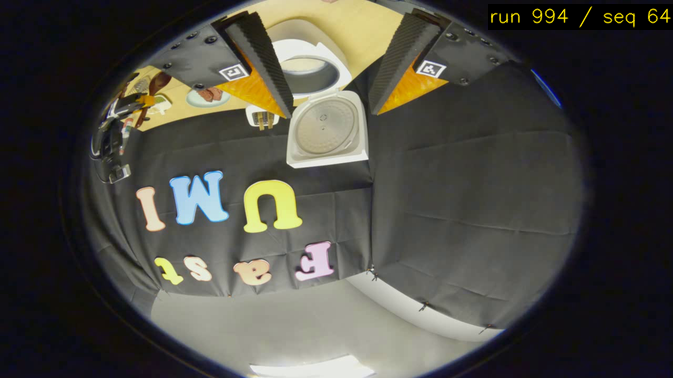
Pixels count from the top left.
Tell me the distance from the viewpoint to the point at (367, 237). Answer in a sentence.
The z-distance from the camera to the point at (367, 237) is 1317 millimeters.
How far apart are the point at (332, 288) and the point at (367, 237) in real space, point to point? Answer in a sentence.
The distance separating the point at (332, 288) and the point at (367, 237) is roughly 2191 millimeters.
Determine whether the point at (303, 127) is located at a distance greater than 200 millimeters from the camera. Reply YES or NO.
YES
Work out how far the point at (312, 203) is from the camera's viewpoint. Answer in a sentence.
By my estimate, the point at (312, 203) is 1056 millimeters from the camera.
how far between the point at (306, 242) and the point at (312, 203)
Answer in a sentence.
The distance separating the point at (306, 242) and the point at (312, 203) is roughly 326 millimeters.
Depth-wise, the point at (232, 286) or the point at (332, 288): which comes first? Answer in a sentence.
Between the point at (332, 288) and the point at (232, 286), the nearer to the camera turns out to be the point at (232, 286).
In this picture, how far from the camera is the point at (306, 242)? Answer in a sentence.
Along the camera's viewing axis, the point at (306, 242) is 1091 millimeters out.
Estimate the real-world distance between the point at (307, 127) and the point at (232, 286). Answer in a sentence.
As the crow flies, the point at (307, 127) to the point at (232, 286) is 1336 millimeters.
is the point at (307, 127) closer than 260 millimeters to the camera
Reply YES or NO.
NO
